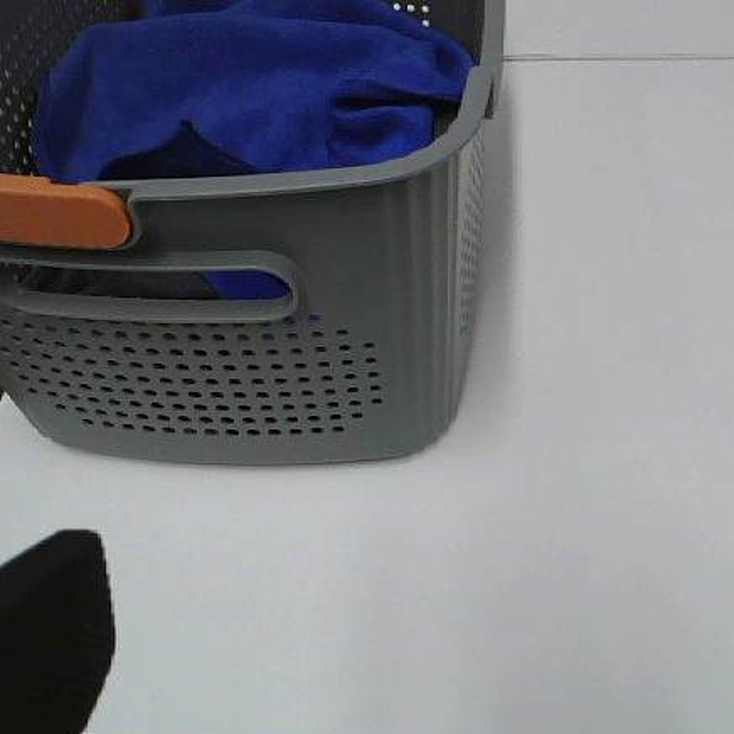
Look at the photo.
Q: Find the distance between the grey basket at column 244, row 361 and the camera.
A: 355 millimeters
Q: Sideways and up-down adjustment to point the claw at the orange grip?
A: left: 143 millimeters, up: 22 millimeters
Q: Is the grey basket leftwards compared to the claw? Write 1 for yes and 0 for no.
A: 1
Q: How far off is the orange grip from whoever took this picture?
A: 282 millimeters
